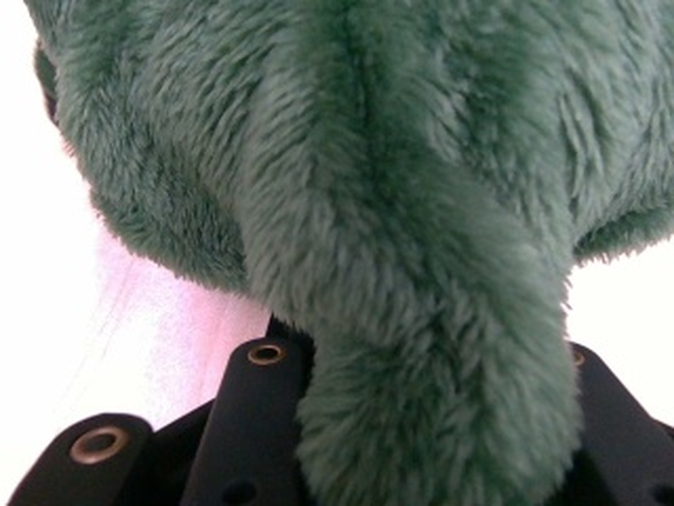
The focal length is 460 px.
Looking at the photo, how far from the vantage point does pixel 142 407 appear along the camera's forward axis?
0.415 feet

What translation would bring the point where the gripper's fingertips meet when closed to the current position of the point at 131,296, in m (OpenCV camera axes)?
(-0.071, 0.005, 0.018)

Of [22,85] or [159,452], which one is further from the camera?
[22,85]

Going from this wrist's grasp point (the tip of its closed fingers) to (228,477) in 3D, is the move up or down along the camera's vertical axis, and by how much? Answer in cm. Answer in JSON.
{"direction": "down", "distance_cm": 2.1}

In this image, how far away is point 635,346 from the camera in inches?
5.10

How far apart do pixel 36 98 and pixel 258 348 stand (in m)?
0.113

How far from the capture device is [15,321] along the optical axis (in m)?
0.130

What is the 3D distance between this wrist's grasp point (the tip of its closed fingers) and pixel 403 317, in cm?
5.4

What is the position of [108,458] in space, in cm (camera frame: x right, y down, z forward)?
(-3.2, 2.9, 6.4)

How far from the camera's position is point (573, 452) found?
62mm

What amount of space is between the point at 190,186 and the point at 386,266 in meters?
0.037

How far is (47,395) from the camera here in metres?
0.127

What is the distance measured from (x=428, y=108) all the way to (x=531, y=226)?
0.073ft

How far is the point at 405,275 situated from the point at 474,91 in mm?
27

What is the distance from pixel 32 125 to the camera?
13.9cm

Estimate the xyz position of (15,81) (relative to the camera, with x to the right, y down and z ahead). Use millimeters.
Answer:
(-98, -52, 141)

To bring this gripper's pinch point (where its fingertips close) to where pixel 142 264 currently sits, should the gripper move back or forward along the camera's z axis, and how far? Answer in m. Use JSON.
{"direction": "forward", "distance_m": 0.019}

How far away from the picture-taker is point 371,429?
0.196ft

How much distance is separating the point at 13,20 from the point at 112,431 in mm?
141

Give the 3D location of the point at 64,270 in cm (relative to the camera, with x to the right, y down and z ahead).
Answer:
(-7.8, 0.5, 13.2)

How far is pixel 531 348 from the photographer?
5.9 cm

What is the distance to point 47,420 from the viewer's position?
0.126 metres

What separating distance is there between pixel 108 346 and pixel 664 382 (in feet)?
0.520

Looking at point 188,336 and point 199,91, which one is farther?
point 188,336

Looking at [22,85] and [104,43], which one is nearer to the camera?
[104,43]
